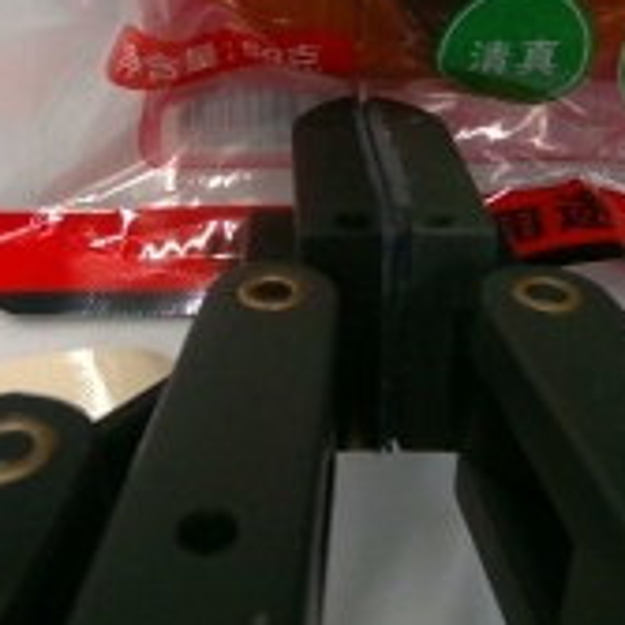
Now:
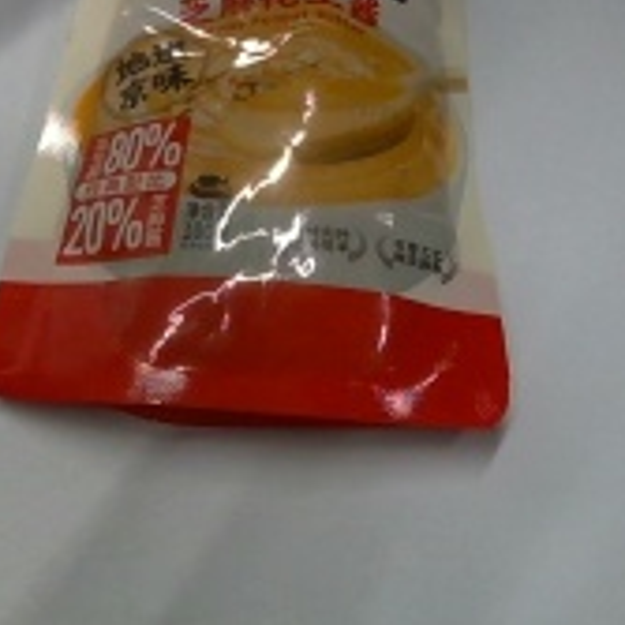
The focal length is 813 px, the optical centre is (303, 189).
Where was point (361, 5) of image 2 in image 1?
out of view
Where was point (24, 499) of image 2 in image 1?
out of view
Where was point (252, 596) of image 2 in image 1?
out of view
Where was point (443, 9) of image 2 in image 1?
out of view
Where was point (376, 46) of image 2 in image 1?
out of view
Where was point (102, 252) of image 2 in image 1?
moved
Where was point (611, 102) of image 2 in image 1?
out of view
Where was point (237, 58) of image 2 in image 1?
out of view
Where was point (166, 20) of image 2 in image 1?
out of view
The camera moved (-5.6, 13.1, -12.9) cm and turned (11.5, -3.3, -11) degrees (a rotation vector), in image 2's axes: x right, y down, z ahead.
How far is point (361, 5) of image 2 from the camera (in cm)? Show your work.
Same point in image 1: out of view, so can't triangulate
Estimated depth ≈ 17.2 cm
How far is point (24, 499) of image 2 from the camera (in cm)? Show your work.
Same point in image 1: out of view, so can't triangulate
Estimated depth ≈ 13.0 cm
